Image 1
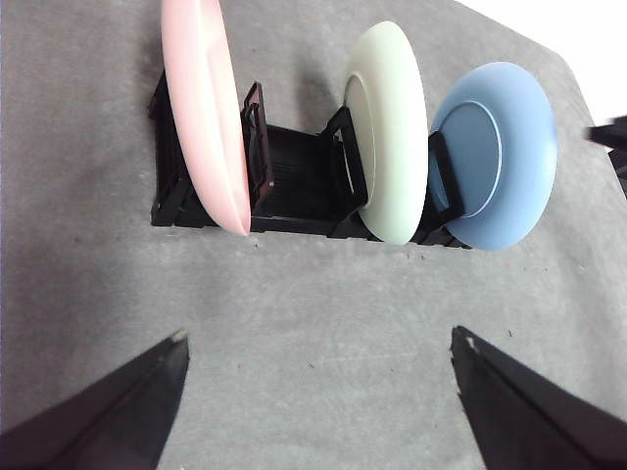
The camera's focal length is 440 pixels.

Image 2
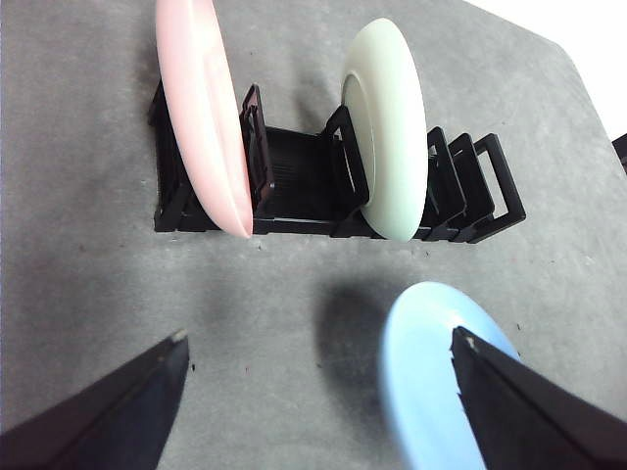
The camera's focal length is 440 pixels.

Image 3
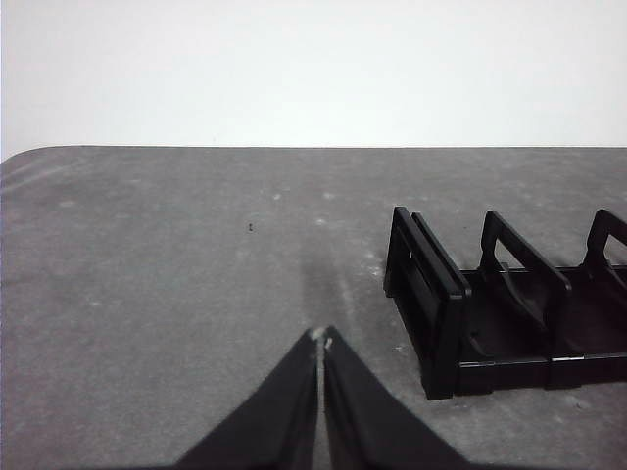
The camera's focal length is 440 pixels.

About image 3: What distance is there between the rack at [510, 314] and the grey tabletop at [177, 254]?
29.4 centimetres.
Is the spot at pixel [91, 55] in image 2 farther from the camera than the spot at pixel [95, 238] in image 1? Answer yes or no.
Yes.
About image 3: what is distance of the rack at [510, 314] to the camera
34.1 centimetres.
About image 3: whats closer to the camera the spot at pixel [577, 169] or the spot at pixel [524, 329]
The spot at pixel [524, 329].
